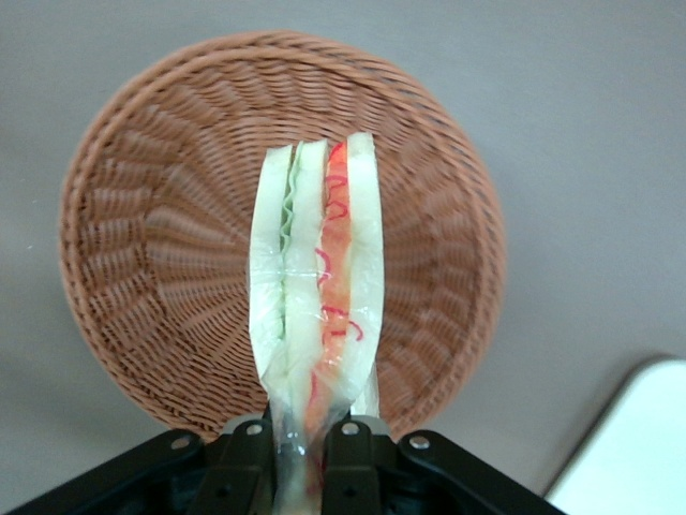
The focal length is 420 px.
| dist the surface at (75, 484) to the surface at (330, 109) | 0.242 meters. |
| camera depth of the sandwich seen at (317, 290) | 0.140 meters. |
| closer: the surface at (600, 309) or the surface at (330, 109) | The surface at (330, 109). |
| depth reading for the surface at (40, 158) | 0.311 meters. |
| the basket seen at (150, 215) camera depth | 0.307 meters. |
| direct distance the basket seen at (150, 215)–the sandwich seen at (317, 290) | 0.219 meters. |
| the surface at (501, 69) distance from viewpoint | 0.281 meters. |
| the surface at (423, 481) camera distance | 0.101 meters. |
